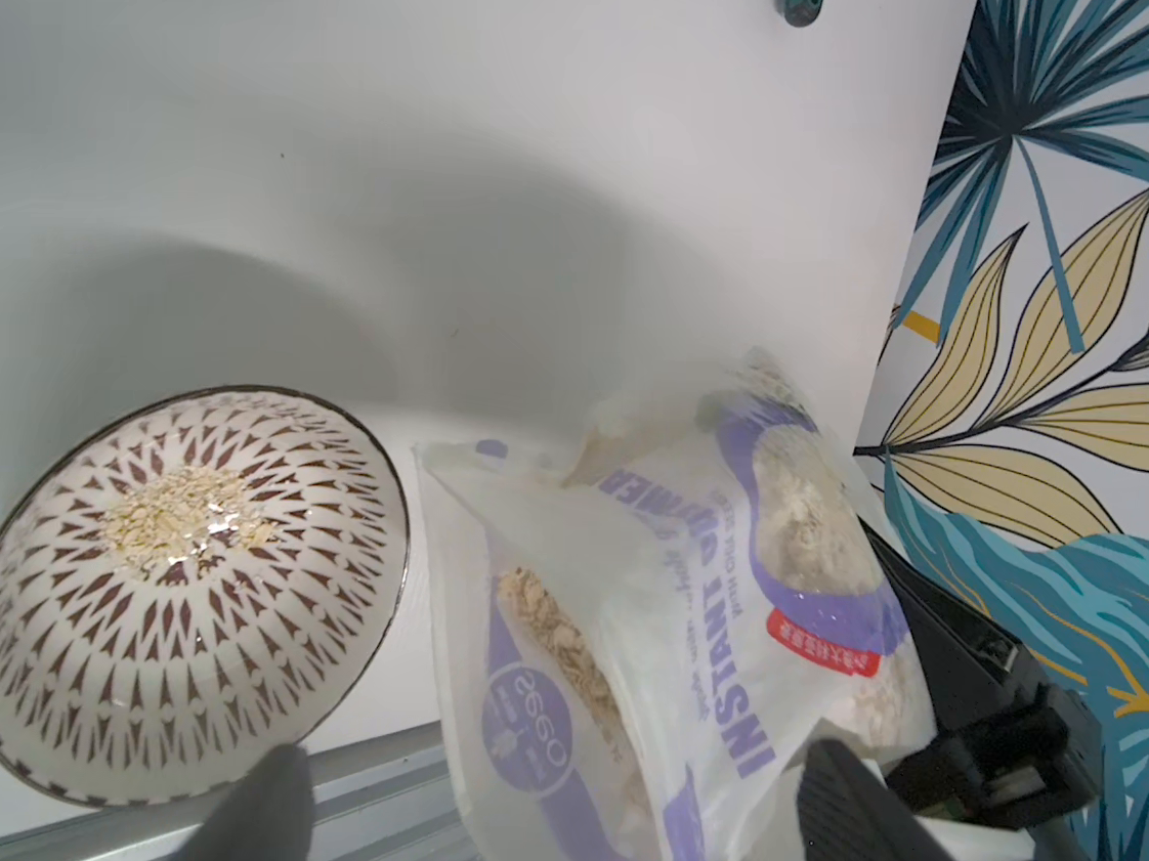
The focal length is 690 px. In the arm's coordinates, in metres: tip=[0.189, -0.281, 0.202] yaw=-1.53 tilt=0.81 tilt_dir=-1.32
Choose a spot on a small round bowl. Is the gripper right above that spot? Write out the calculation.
Small round bowl: at (189, 584)
Where the gripper would land: (159, 435)
Offset right in the picture ≈ 0.003 m
Offset up in the picture ≈ -0.052 m
Picture right, in the arm's axes = (cos(yaw), sin(yaw)) = (cos(-1.53), sin(-1.53)) = (0.041, -0.999)
Picture up, in the arm's axes = (-sin(yaw), cos(yaw)) = (0.999, 0.041)
Move = offset right × picture right + offset up × picture up = 0.003 × (0.041, -0.999) + (-0.052) × (0.999, 0.041) = (-0.052, -0.005) m
Goal = tip + move = (0.189, -0.281) + (-0.052, -0.005) = (0.137, -0.286) m
Distance to move = √((-0.052)² + (-0.005)²) = 0.052 m
Lined up (within 0.02 m)? 0.052 ≥ 0.02, so no
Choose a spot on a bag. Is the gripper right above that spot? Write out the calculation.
Bag: at (668, 618)
Where the gripper would land: (159, 435)
Offset right in the picture ≈ 0.055 m
Offset up in the picture ≈ -0.015 m
Picture right, in the arm's axes = (cos(yaw), sin(yaw)) = (cos(-1.53), sin(-1.53)) = (0.041, -0.999)
Picture up, in the arm's axes = (-sin(yaw), cos(yaw)) = (0.999, 0.041)
Move = offset right × picture right + offset up × picture up = 0.055 × (0.041, -0.999) + (-0.015) × (0.999, 0.041) = (-0.013, -0.056) m
Goal = tip + move = (0.189, -0.281) + (-0.013, -0.056) = (0.176, -0.337) m
Distance to move = √((-0.013)² + (-0.056)²) = 0.057 m
Lined up (within 0.02 m)? 0.057 ≥ 0.02, so no
